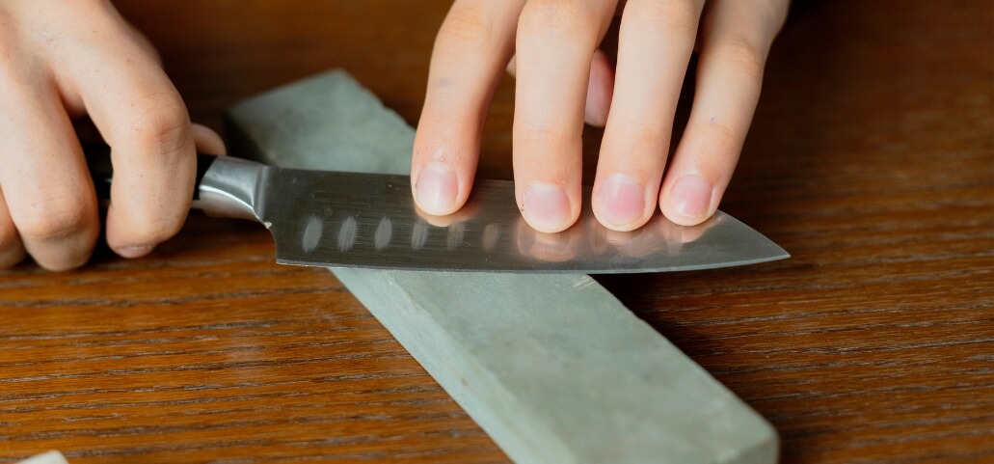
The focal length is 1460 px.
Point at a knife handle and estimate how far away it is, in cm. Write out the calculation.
Position in the image: (207, 189)
Edges: (87, 165), (255, 191)
Span in the image = sqrt((255 - 87)^2 + (191 - 165)^2) = 170 px
Real span ≈ 4.3 cm
Distance = focal length * real span / span in the image = 1460 * 4.3 / 170 = 36.9 cm
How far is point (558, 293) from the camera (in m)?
0.334
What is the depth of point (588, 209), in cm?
35.2
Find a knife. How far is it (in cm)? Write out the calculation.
Position in the image: (446, 239)
Edges: (94, 179), (784, 255)
Span in the image = sqrt((784 - 94)^2 + (255 - 179)^2) = 694 px
Real span ≈ 16.6 cm
Distance = focal length * real span / span in the image = 1460 * 16.6 / 694 = 34.9 cm
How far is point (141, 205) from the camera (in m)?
0.362
